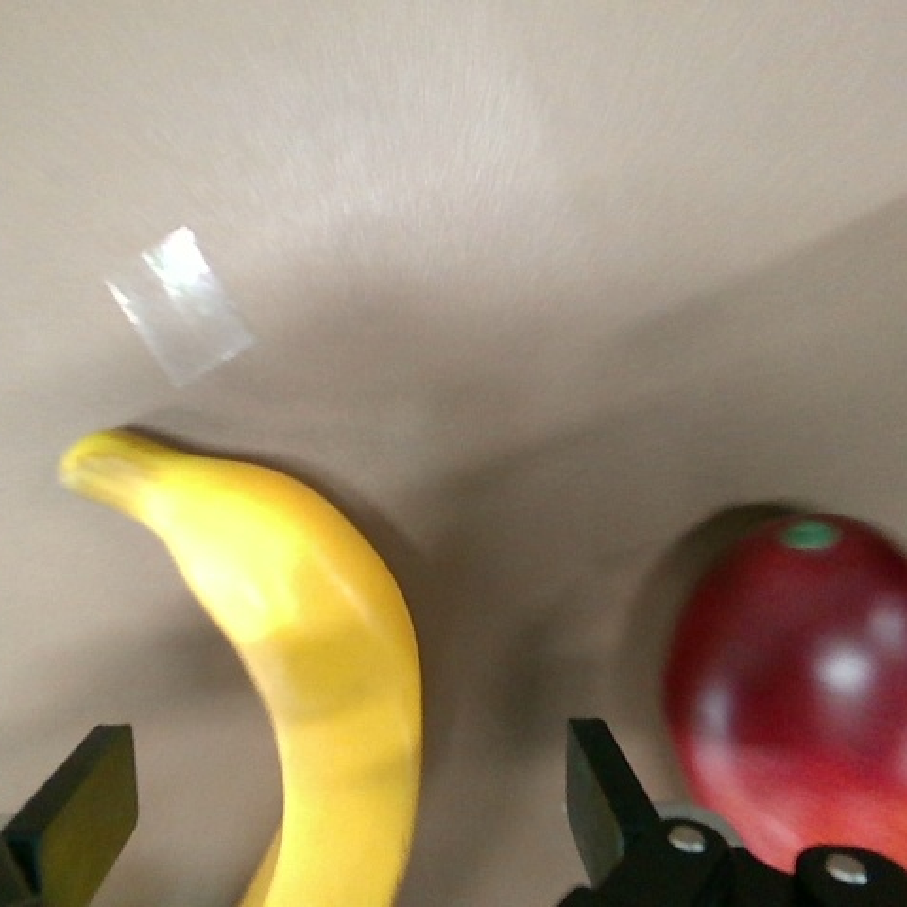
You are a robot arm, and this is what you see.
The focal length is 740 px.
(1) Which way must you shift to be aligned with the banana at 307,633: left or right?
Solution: left
